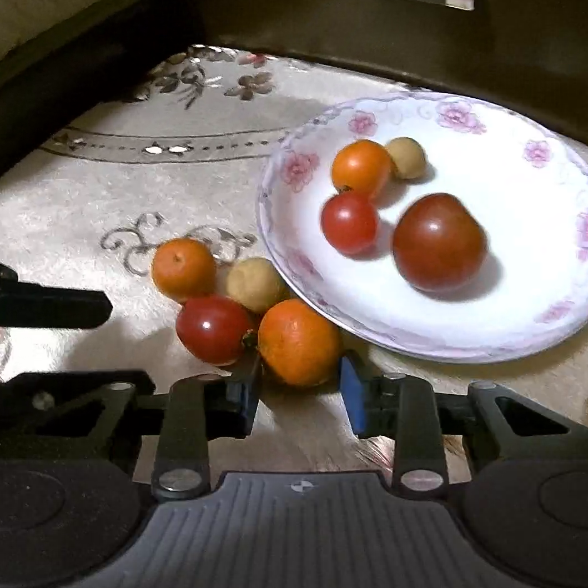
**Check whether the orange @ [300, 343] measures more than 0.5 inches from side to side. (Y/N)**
Y

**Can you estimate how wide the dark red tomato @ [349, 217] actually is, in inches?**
1.0 inches

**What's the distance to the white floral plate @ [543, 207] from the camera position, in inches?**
7.7 inches

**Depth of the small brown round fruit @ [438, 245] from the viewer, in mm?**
154 millimeters

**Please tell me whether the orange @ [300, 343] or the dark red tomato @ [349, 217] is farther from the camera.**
The dark red tomato

